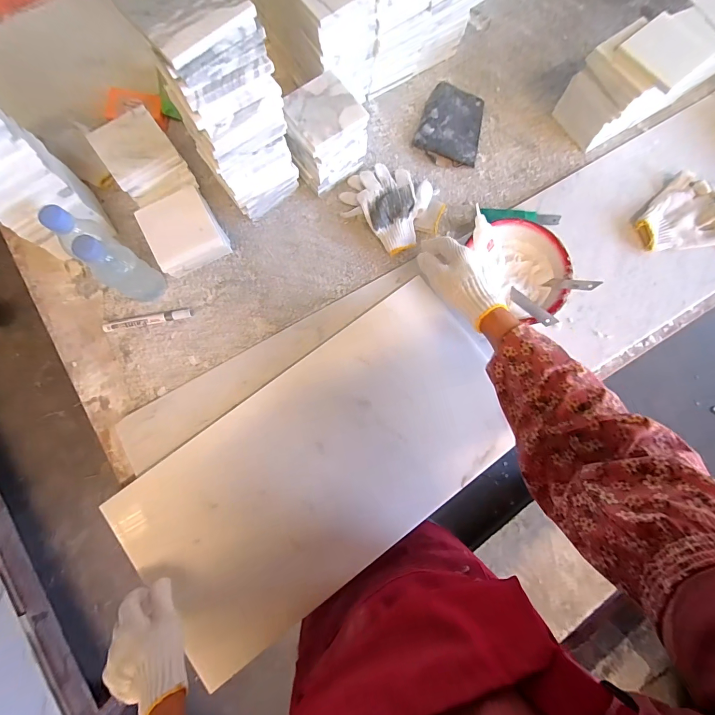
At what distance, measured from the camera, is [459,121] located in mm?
664

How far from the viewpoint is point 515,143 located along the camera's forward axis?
2.196 feet

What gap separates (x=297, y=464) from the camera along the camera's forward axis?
539 mm

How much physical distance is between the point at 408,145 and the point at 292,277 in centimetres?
33.8

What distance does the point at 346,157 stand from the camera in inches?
23.25

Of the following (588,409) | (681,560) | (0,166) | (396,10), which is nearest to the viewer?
(681,560)

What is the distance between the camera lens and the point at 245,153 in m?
0.462

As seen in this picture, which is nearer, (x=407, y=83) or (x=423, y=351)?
(x=423, y=351)

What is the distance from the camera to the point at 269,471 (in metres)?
0.544

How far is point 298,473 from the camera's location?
537mm

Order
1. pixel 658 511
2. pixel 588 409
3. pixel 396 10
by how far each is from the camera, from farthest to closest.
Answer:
pixel 396 10, pixel 588 409, pixel 658 511

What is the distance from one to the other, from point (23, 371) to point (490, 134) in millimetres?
1862

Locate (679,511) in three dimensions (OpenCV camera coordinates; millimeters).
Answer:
(236, 113, 259)

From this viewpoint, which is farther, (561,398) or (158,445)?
(158,445)

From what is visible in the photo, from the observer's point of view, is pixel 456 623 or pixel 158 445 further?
pixel 158 445

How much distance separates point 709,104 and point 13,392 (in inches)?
89.18

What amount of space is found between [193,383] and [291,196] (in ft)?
1.214

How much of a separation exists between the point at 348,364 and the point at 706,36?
0.744 metres

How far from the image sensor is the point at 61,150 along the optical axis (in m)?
0.614

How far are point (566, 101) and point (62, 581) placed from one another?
6.714 ft

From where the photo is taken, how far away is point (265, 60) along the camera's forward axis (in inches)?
15.13

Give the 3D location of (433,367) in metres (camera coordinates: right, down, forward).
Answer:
(0.127, 0.017, 0.591)

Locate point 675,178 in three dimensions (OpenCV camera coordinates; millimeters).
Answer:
(572, -323, 638)
